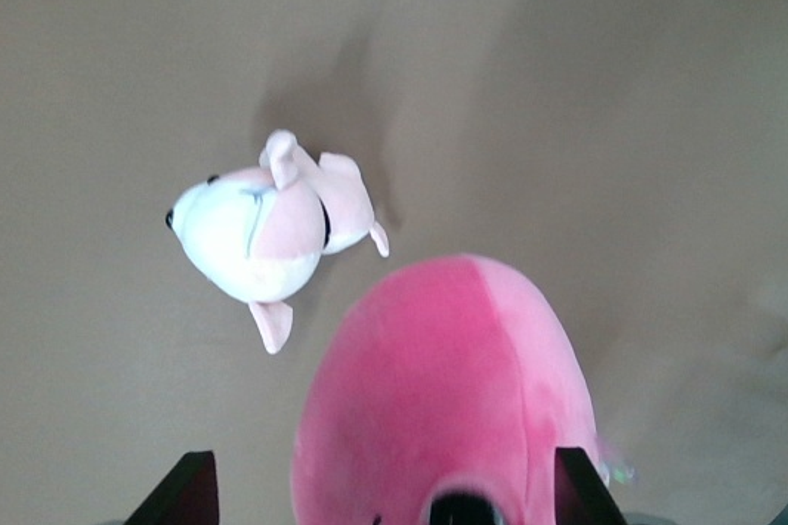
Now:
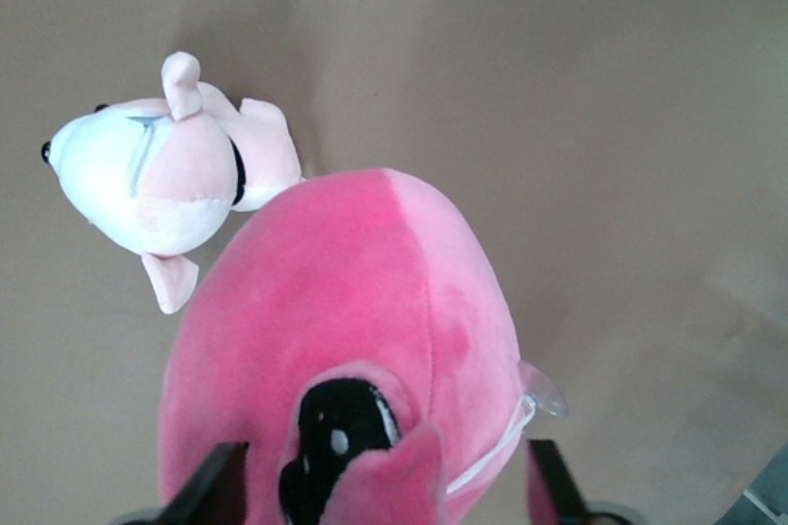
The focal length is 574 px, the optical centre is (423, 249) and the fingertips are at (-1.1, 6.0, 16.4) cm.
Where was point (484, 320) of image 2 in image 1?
[567, 407]
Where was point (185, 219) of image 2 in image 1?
[288, 274]
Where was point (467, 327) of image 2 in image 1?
[555, 419]
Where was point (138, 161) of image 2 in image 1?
[251, 228]
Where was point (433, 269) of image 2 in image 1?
[526, 371]
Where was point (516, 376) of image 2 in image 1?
[594, 449]
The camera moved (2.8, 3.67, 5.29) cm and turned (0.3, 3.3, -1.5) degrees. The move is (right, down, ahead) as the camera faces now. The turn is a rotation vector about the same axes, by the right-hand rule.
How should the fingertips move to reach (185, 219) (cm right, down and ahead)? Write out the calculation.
Match in image 1: (288, 274)
Lens distortion: small
With the camera's turn undone = (288, 274) rotated by (-0.3, -3.3, 1.5) degrees = (252, 273)
Shift in x = 252 - 185 = 67 px
Pixels from centre = 252 - 423 = -171 px
Depth = (focal length · move right - pixels from centre · move ahead) / shift = (574 · 2.8 - (-171) · 5.29) / 67 = (1607.2 - (-904.59)) / 67 = 2511.79 / 67 = 37.5 cm
Right of the camera = (x - centre x) · depth / focal length = (185 - 423) · 37.5 / 574 = -15.5 cm
Down from the camera = (y - centre y) · depth / focal length = (219 - 249) · 37.5 / 574 = -2.0 cm
Offset = (right, down, depth) - fingertips = (-15.5, -2.0, 37.5) - (-1.1, 6.0, 16.4) = (-14.4, -8.0, 21.1) cm
Would closing now pinch that exact spot? no
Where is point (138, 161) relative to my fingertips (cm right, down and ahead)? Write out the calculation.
Match in image 1: (251, 228)
Lens distortion: small
With the camera's turn undone = (251, 228) rotated by (-0.3, -3.3, 1.5) degrees = (215, 226)
Shift in x = 215 - 138 = 77 px
Pixels from centre = 215 - 423 = -208 px
Depth = (focal length · move right - pixels from centre · move ahead) / shift = (574 · 2.8 - (-208) · 5.29) / 77 = (1607.2 - (-1100.32)) / 77 = 2707.52 / 77 = 35.2 cm
Right of the camera = (x - centre x) · depth / focal length = (138 - 423) · 35.2 / 574 = -17.5 cm
Down from the camera = (y - centre y) · depth / focal length = (161 - 249) · 35.2 / 574 = -5.4 cm
Offset = (right, down, depth) - fingertips = (-17.5, -5.4, 35.2) - (-1.1, 6.0, 16.4) = (-16.4, -11.4, 18.8) cm
Would closing now pinch that exact spot? no
